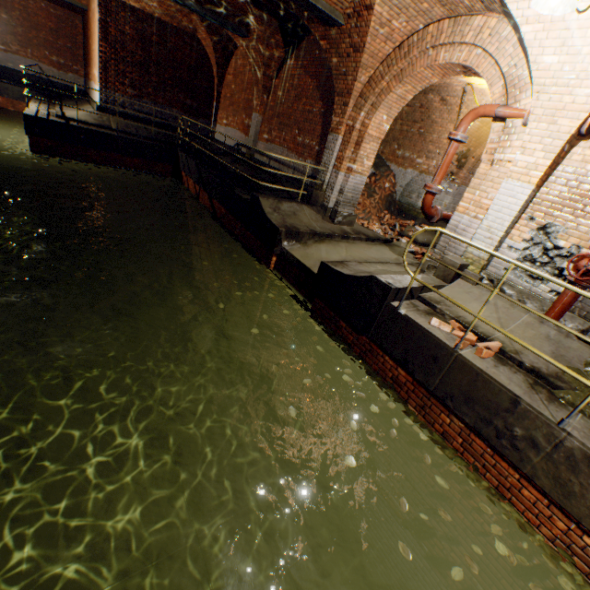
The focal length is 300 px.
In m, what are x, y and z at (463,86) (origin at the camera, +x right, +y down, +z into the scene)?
(4.96, -6.15, 8.70)

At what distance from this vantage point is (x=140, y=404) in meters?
7.69

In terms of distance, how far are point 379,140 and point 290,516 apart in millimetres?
9310

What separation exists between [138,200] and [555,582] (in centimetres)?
1580

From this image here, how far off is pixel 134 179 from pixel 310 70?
27.5ft

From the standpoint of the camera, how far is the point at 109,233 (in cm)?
1323

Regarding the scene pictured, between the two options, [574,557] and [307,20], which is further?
[307,20]

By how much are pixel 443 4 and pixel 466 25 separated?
1.92 feet

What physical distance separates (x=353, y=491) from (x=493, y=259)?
5094 mm

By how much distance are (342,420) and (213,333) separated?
5.71 meters

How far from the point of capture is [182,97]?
13.9m

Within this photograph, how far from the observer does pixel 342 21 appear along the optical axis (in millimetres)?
6582

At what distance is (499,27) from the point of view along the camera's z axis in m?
5.13

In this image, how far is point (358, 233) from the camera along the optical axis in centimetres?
888

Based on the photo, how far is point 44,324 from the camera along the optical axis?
30.6 ft

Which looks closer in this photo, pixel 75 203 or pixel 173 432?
pixel 173 432

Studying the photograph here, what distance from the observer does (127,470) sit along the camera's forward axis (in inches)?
252

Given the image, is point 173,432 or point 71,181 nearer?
point 173,432

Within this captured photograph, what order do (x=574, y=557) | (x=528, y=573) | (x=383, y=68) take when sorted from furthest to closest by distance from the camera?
(x=383, y=68), (x=528, y=573), (x=574, y=557)

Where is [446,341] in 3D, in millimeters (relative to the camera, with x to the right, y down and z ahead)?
(2112, 649, 4109)

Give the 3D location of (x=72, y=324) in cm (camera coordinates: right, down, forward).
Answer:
(-728, 95, 965)

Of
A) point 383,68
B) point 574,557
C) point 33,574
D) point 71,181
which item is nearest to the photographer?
point 574,557

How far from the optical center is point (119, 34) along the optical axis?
38.4 feet
